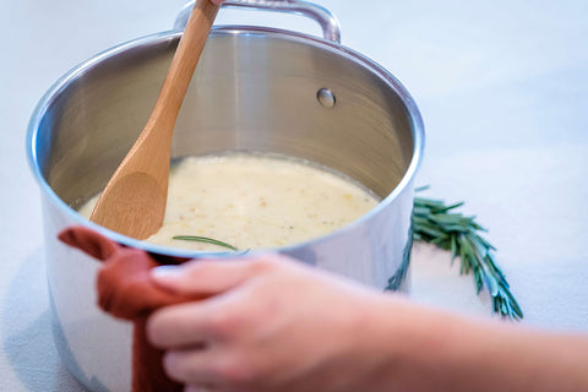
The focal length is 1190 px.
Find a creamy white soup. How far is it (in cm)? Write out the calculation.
Pixel: (254, 201)
Edges: (80, 211), (376, 199)
Apparent span = sqrt((376 - 80)**2 + (211 - 199)**2) = 296 px
Physical span ~ 19.9 cm
Depth = focal length * physical span / apparent span = 1190 * 19.9 / 296 = 80.0 cm
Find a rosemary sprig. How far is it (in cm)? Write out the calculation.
Pixel: (464, 249)
Edges: (418, 190), (522, 317)
Apparent span = sqrt((522 - 418)**2 + (317 - 190)**2) = 164 px
Physical span ~ 10.6 cm
Depth = focal length * physical span / apparent span = 1190 * 10.6 / 164 = 76.9 cm
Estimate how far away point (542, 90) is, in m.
0.926
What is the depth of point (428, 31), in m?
1.010
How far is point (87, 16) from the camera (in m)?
1.018
